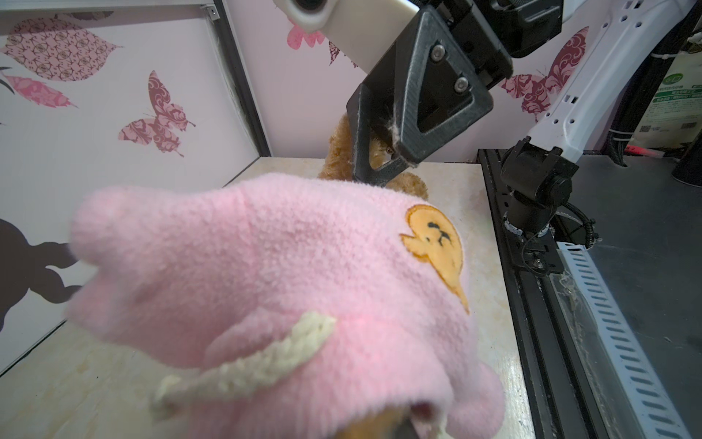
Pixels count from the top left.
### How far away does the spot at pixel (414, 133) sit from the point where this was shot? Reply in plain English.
The camera sees the spot at pixel (414, 133) at a depth of 11.2 centimeters.

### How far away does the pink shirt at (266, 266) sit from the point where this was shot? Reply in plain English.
The camera sees the pink shirt at (266, 266) at a depth of 6.0 centimeters.

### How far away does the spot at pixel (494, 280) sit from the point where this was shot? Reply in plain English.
The camera sees the spot at pixel (494, 280) at a depth of 38.8 centimeters.

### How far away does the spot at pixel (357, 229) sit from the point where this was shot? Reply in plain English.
The camera sees the spot at pixel (357, 229) at a depth of 6.5 centimeters.

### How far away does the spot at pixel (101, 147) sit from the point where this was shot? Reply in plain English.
The camera sees the spot at pixel (101, 147) at a depth of 50.1 centimeters.

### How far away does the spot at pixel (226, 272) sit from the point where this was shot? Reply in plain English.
The camera sees the spot at pixel (226, 272) at a depth of 5.9 centimeters.

